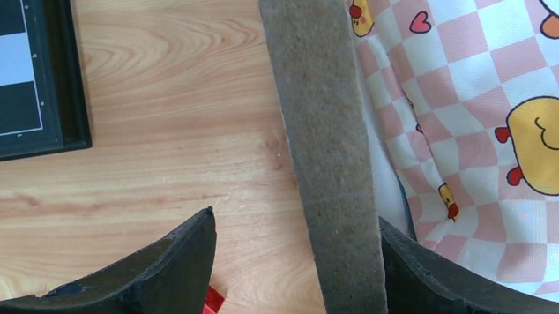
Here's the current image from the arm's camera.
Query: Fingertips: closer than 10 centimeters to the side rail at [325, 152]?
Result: Yes
